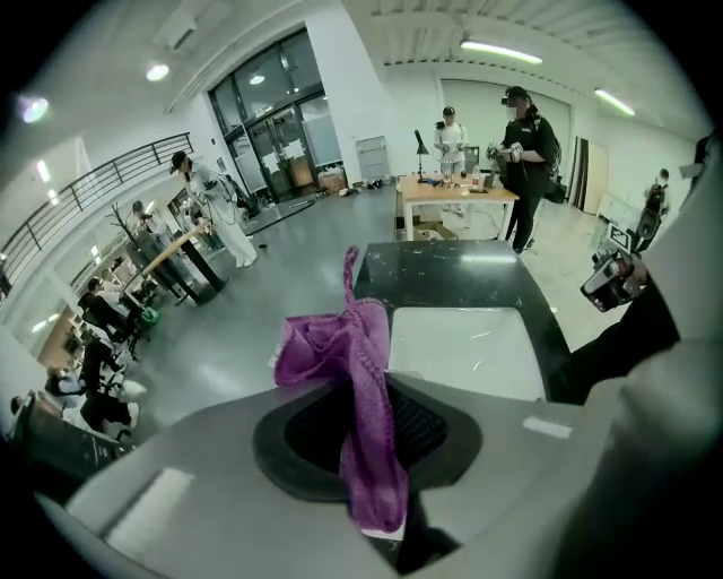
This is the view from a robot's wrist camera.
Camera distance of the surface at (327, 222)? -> about 254.2 cm
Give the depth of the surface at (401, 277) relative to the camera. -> about 46.2 cm
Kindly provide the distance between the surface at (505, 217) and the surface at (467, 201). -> about 42.7 cm
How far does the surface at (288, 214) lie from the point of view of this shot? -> about 338.1 cm
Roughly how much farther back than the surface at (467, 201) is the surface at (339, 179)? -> about 246.1 cm
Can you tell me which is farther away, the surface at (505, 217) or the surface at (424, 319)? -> the surface at (505, 217)
